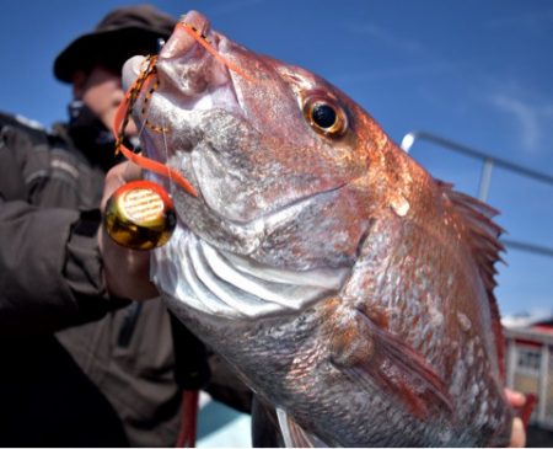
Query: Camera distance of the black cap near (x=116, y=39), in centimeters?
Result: 158.4
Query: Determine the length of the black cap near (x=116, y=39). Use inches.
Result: 9.8
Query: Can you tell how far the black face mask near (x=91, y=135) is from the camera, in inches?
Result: 61.8
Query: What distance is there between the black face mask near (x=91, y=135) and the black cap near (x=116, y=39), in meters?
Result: 0.196
